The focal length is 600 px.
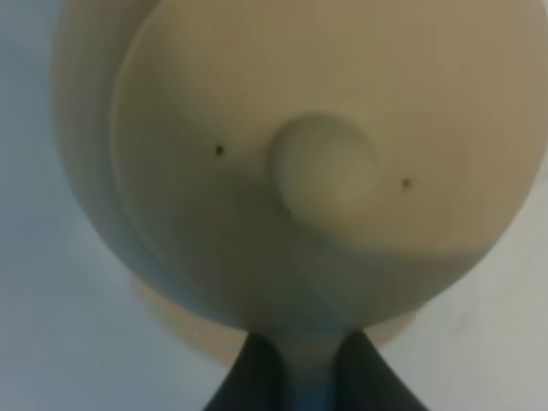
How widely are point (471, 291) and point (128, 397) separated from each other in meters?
0.14

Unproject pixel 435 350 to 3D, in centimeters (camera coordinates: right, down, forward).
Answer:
(6.4, 5.8, 24.1)

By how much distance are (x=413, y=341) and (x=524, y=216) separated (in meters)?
0.07

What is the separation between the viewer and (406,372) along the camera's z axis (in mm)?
245

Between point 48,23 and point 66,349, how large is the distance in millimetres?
126

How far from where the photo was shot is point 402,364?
24.4 centimetres

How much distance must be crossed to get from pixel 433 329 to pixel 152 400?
4.61 inches

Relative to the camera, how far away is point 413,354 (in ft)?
0.80

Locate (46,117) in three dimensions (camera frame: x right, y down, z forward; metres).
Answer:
(-0.079, -0.031, 0.213)

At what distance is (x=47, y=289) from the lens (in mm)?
238

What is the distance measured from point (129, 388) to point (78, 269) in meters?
0.06

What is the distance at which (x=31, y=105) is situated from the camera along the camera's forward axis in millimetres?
214

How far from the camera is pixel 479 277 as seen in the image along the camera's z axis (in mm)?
228

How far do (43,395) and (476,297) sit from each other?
178mm

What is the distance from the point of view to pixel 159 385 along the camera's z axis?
0.25 m

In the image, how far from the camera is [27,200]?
226 mm

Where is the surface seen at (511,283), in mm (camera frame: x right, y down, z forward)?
(90, 29, 229)

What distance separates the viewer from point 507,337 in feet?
0.77
